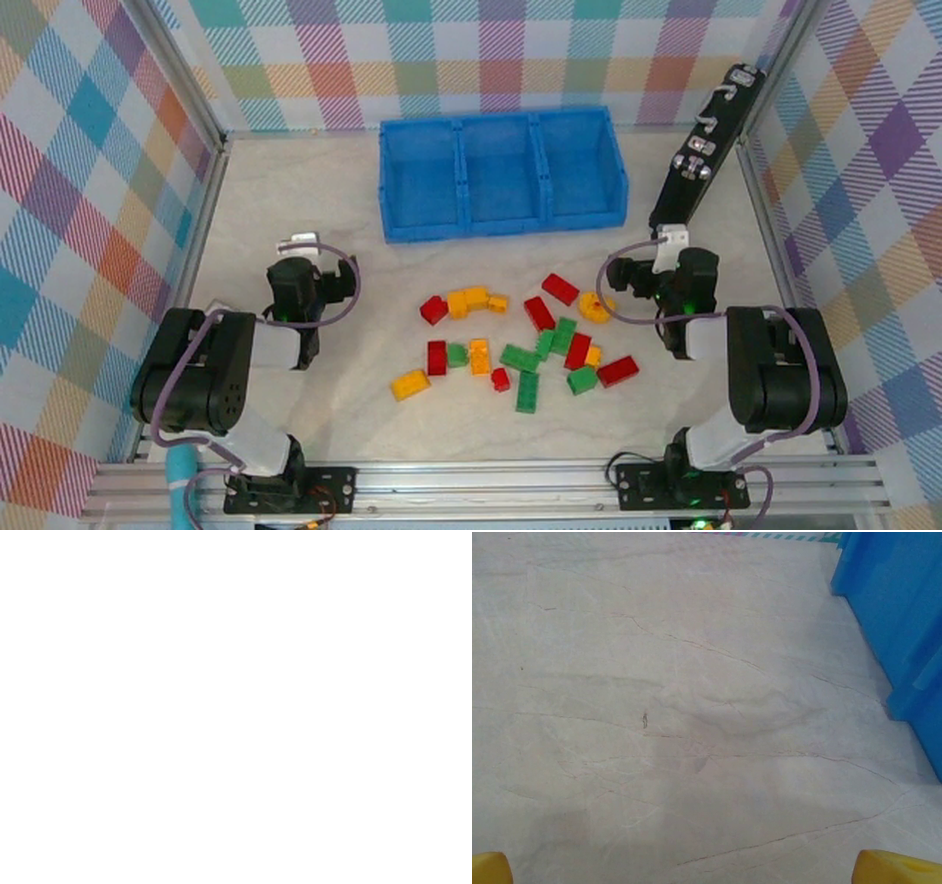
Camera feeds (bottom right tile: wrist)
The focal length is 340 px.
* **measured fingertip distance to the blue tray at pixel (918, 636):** 0.18 metres
